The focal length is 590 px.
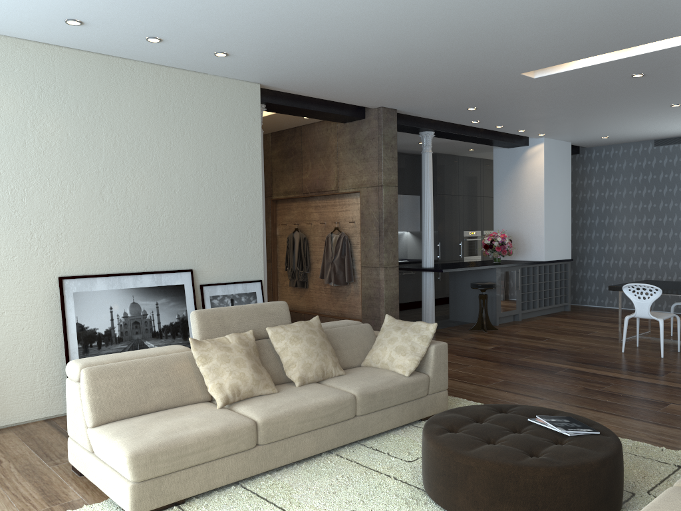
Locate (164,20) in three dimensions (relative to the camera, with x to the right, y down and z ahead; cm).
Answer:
(-126, -168, 424)

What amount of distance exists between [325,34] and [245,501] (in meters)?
3.37

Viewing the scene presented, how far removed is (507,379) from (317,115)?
3.77 m

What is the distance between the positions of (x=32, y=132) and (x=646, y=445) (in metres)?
5.02

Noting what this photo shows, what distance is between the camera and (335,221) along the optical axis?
8.10 meters

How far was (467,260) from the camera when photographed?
12.2 metres

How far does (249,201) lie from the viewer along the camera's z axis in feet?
19.6

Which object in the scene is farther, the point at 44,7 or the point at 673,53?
the point at 673,53

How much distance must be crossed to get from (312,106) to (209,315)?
3.59m

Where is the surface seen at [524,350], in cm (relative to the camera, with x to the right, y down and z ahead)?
(224, 115, 717)

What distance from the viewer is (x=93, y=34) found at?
449 cm

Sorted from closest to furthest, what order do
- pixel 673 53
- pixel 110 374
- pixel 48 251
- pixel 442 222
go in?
pixel 110 374
pixel 48 251
pixel 673 53
pixel 442 222

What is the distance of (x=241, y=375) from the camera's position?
378 centimetres

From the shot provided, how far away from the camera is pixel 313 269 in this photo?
8.49 m

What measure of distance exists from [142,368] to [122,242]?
1.83 metres

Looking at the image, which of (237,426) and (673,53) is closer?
(237,426)

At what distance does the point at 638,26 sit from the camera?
14.8 ft

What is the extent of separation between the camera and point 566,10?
4.15 metres

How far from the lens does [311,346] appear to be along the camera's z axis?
4261mm

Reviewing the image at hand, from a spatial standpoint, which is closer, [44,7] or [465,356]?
[44,7]

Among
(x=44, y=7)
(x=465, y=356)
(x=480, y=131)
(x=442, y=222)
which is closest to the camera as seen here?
(x=44, y=7)

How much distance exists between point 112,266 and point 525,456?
3.71 m

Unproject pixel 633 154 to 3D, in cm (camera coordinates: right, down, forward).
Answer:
(521, -181, 1050)
